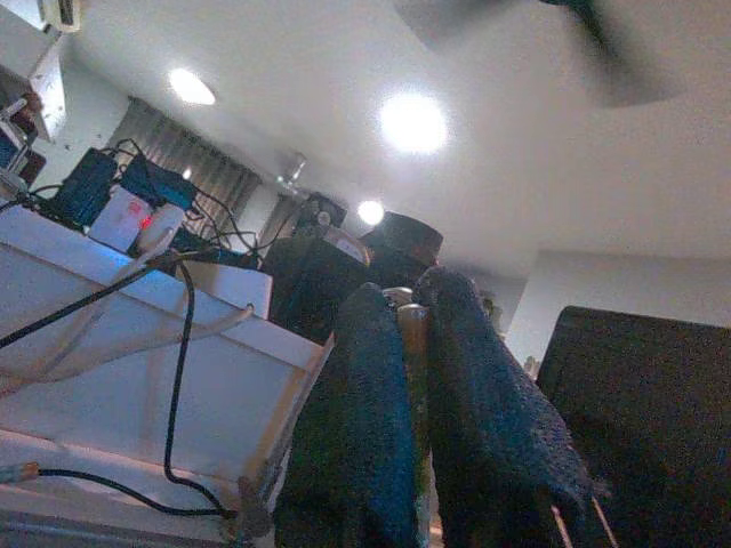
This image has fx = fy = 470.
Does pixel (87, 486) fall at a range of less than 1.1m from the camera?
yes
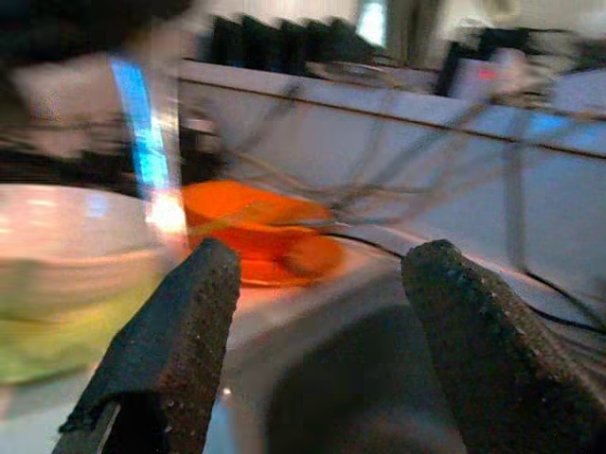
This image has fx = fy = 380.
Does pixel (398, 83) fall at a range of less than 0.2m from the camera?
no
